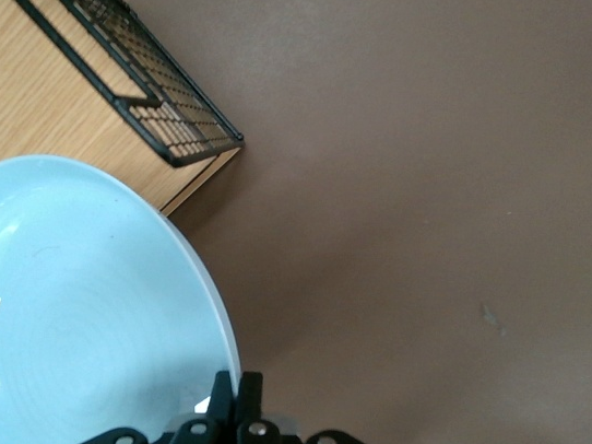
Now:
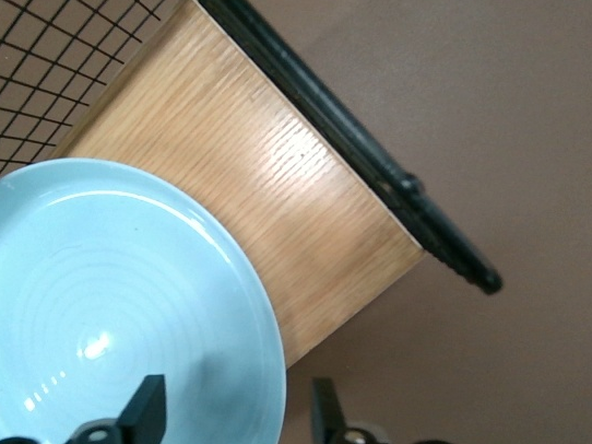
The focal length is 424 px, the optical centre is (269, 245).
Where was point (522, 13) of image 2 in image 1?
out of view
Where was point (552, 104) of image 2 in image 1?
[361, 42]
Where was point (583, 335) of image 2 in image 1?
[381, 229]
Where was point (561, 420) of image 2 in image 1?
[366, 294]
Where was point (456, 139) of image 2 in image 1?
[287, 69]
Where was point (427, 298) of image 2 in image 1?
[268, 203]
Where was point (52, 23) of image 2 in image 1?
out of view
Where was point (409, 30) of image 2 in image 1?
out of view
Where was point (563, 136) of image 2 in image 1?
[369, 70]
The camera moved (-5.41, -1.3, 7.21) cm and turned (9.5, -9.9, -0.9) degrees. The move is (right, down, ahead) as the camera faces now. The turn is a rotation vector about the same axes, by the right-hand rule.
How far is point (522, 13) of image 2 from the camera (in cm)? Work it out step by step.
In image 1: out of view, so can't triangulate
Depth by eye ≈ 29.2 cm
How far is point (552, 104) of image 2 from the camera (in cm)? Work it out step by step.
In image 1: (361, 42)
Lens distortion: small
Corrected for the turn = (361, 42) rotated by (-9.5, 9.9, 0.9) degrees = (436, 117)
Parallax in x = 436 - 552 = -116 px
Pixels from centre = 436 - 269 = 167 px
Depth = (focal length · move right - pixels from centre · move ahead) / parallax = (424 · (-5.41) - 167 · 7.21) / (-116) = (-2293.84 - 1204.07) / (-116) = -3497.91 / (-116) = 30.2 cm
